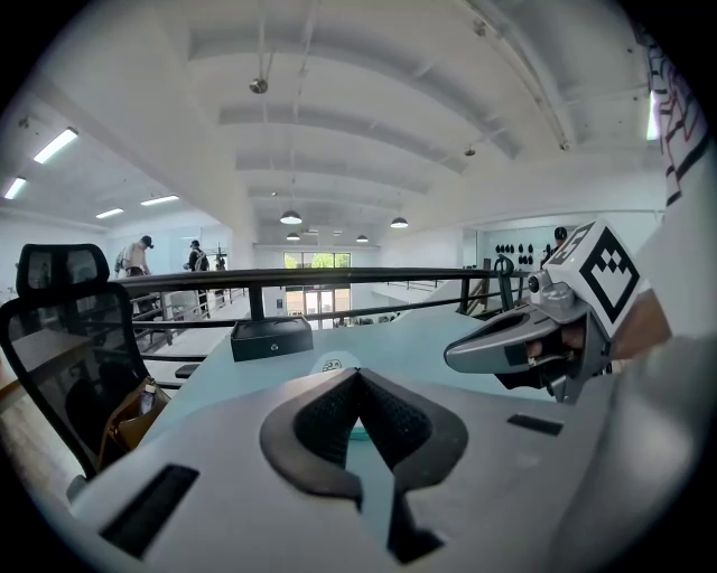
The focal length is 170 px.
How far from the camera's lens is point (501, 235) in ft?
14.543

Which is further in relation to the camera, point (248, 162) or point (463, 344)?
point (248, 162)

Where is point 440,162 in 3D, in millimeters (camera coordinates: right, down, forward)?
(2130, -3136, 3492)

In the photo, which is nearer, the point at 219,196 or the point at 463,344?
the point at 463,344

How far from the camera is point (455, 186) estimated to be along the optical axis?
4.272 meters

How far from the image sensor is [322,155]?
11.085ft

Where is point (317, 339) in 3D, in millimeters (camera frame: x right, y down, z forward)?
(-147, 202, 606)

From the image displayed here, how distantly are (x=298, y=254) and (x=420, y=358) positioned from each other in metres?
6.463

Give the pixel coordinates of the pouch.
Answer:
(332, 364)

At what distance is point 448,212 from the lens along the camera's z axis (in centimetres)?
470.2

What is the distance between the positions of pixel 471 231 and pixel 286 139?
19.031 ft

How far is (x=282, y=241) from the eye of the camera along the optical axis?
6.239m

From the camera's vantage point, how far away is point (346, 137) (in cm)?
292.2

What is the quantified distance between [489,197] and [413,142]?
254.0 cm

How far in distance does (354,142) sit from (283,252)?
14.851 ft

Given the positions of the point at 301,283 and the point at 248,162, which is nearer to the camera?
the point at 301,283

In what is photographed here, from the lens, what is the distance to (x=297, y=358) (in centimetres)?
46.8

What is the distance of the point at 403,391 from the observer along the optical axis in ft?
0.239
